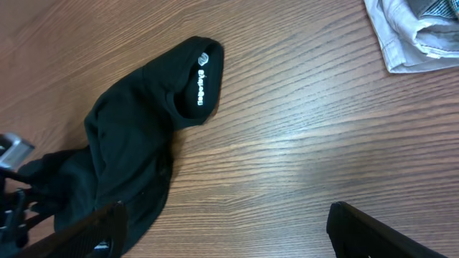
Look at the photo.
the fabric at [160, 101] left-right relation to gripper = left
finger-to-small white logo at [203, 59] gap (inches) = 11
TCP to the fabric at [160, 101] along tool axis (inches) = 10
